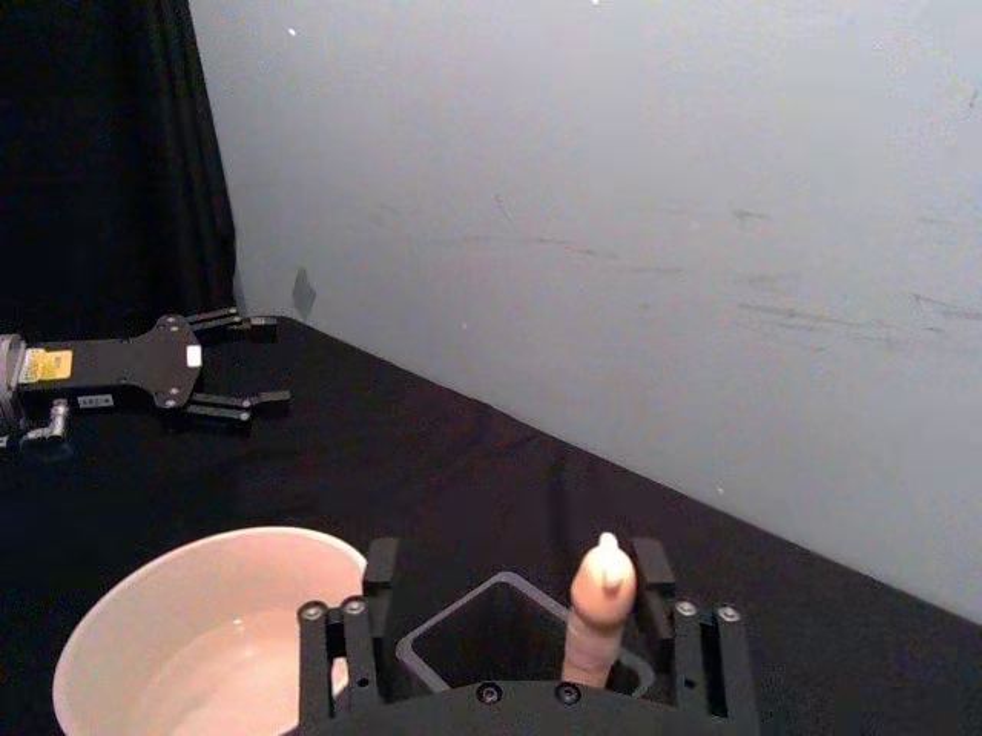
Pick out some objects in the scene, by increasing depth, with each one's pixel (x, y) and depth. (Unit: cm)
- clear plastic container: [505, 629], 21.4 cm
- white bowl: [203, 638], 30.9 cm

